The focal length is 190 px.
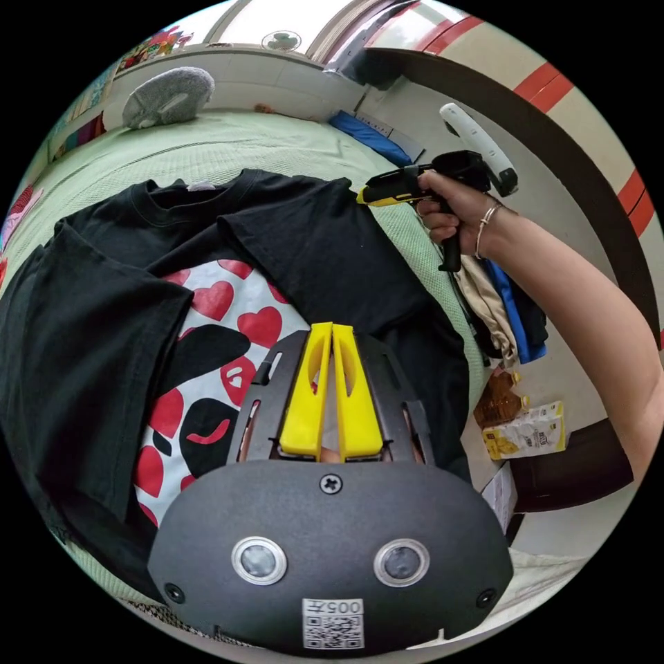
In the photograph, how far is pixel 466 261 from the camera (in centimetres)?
34.2

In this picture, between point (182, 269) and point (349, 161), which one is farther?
point (349, 161)

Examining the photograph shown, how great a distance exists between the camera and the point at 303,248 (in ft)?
0.785

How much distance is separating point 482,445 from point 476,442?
9.9 cm

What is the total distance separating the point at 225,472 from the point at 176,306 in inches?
6.60

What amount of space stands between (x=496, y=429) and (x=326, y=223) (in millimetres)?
1604

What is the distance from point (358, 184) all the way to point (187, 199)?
0.423 metres

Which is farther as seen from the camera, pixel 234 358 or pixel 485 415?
pixel 485 415

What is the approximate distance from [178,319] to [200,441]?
11.0 cm

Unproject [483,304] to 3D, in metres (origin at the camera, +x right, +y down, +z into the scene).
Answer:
(0.295, -0.064, 0.322)

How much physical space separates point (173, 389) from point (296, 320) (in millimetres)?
137

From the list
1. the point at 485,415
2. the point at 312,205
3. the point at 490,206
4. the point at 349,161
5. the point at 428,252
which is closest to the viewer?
the point at 490,206

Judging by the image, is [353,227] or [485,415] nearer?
[353,227]

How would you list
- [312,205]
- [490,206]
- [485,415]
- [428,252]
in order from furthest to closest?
[485,415] > [428,252] > [312,205] > [490,206]

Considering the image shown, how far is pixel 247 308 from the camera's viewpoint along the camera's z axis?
185 millimetres

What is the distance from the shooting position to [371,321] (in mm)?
223

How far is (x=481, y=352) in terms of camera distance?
35.1cm

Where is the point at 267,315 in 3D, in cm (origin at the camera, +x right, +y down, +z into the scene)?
(-7.1, -2.2, 19.2)

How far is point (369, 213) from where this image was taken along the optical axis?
1.030ft

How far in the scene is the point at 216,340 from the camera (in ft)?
0.525

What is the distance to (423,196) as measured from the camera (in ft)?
0.615

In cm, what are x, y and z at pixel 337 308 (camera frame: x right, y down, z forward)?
(0.2, -3.3, 22.0)

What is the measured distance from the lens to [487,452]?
1.063 meters
